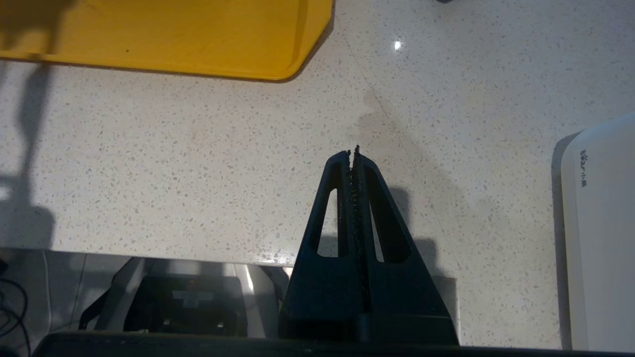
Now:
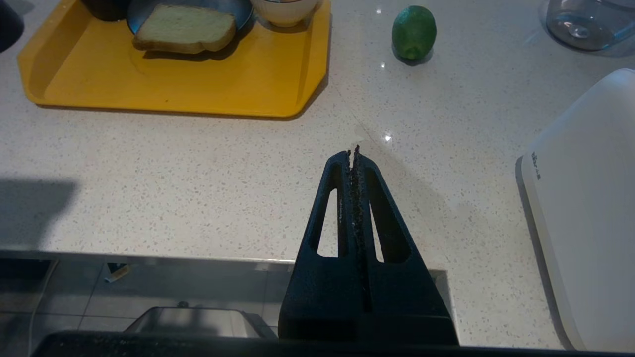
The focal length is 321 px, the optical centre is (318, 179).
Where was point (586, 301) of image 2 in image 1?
[609, 340]
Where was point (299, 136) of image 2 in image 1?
[296, 105]
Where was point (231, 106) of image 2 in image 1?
[210, 61]
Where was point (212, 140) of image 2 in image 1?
[189, 108]
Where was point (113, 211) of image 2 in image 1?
[79, 201]
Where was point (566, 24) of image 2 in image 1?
out of view
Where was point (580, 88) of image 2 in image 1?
out of view
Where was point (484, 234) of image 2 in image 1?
[504, 237]
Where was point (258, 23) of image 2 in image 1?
out of view
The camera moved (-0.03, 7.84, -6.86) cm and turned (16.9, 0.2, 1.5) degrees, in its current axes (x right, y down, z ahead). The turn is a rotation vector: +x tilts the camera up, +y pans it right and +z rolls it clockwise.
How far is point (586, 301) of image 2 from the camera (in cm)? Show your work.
In image 1: (609, 340)
Lens distortion: small
Corrected for the turn = (609, 340) rotated by (-16.9, -0.2, -1.5) degrees = (679, 472)
Parallax in y = 472 - 301 = 171 px
Pixels from centre = 472 - 179 = 293 px
Depth = (focal length * move down - pixels from centre * move ahead) / parallax = (321 * 7.84 - 293 * (-6.86)) / 171 = (2516.64 - (-2009.98)) / 171 = 4526.62 / 171 = 26.5 cm
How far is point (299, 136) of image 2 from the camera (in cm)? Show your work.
In image 1: (296, 105)
Lens distortion: small
Corrected for the turn = (296, 105) rotated by (-16.9, -0.2, -1.5) degrees = (295, 202)
Parallax in y = 202 - 136 = 66 px
Pixels from centre = 202 - 179 = 23 px
Depth = (focal length * move down - pixels from centre * move ahead) / parallax = (321 * 7.84 - 23 * (-6.86)) / 66 = (2516.64 - (-157.78)) / 66 = 2674.42 / 66 = 40.5 cm
